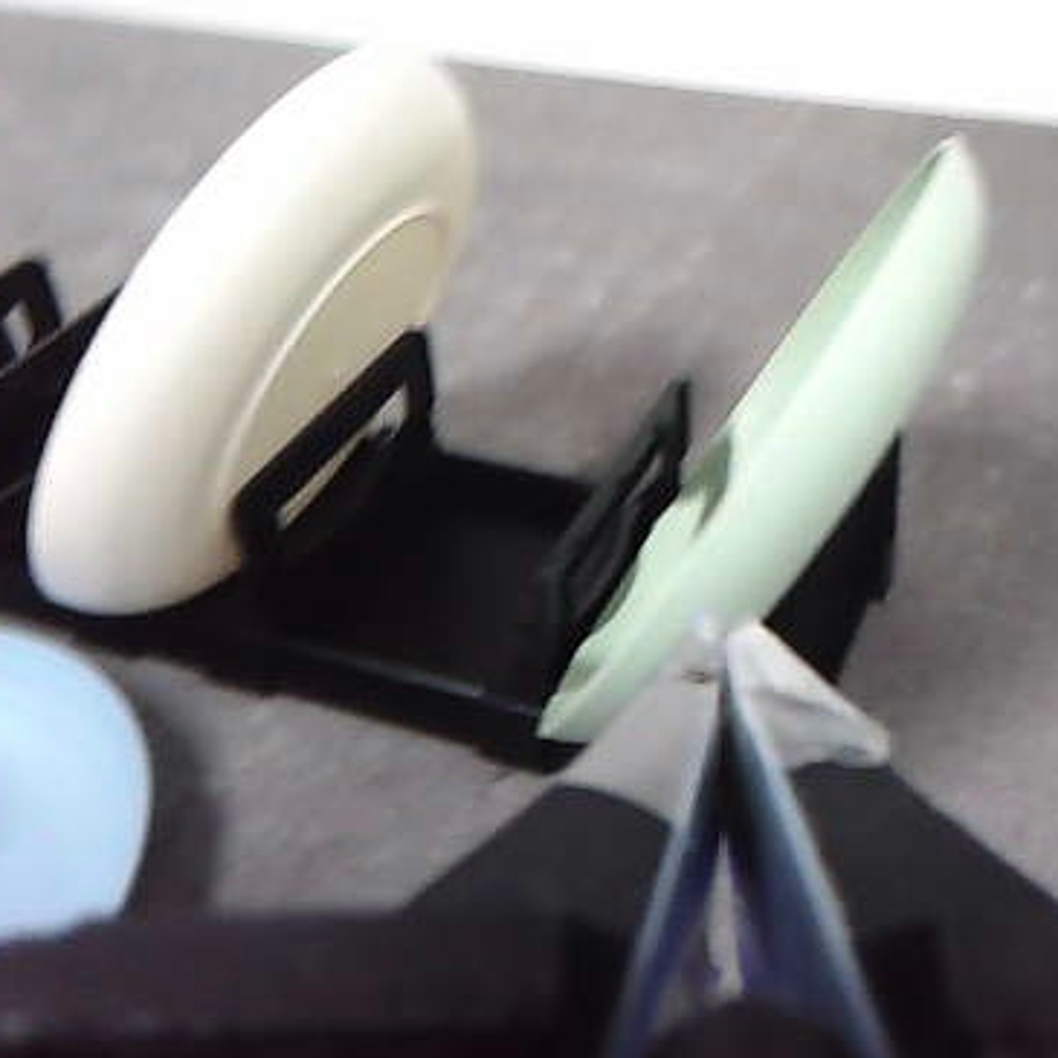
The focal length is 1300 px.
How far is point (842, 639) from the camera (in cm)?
41.2
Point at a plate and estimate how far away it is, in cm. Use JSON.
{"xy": [314, 242], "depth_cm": 34.7}
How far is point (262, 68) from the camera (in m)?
0.871
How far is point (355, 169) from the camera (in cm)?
35.4
